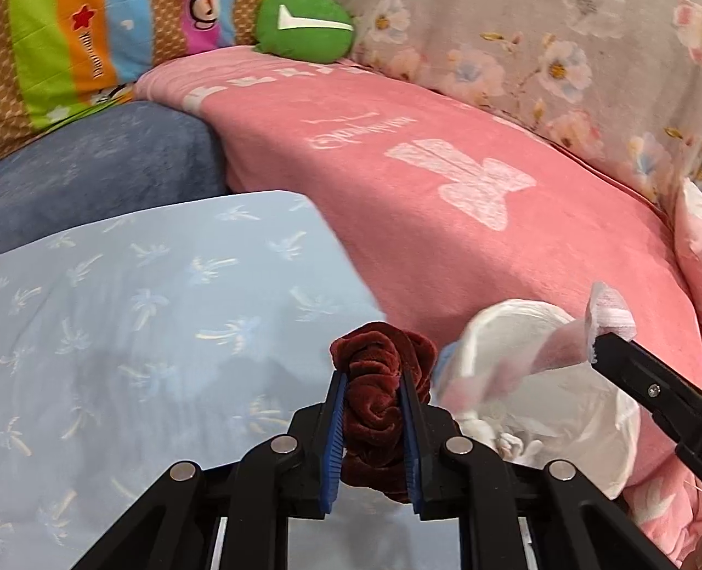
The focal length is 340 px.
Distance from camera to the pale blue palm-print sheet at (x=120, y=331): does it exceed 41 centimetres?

No.

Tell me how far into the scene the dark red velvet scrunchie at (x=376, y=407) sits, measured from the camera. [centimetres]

10.3 centimetres.

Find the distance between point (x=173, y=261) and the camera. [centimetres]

33.1 centimetres.

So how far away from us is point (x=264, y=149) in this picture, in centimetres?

54.2 centimetres.

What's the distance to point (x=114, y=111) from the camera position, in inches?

25.6 inches.

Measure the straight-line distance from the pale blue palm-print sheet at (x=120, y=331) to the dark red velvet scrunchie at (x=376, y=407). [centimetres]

27.5 centimetres.

